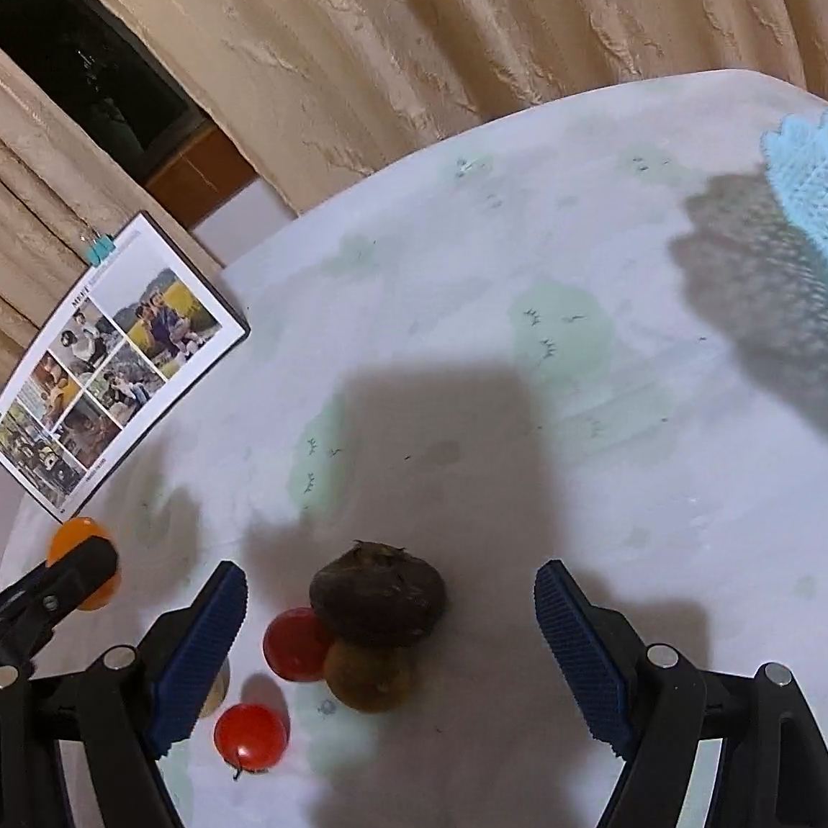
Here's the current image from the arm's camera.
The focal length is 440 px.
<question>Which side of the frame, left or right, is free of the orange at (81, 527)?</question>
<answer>Right.</answer>
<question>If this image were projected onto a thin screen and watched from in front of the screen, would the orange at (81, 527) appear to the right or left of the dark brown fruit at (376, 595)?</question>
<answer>Left.</answer>
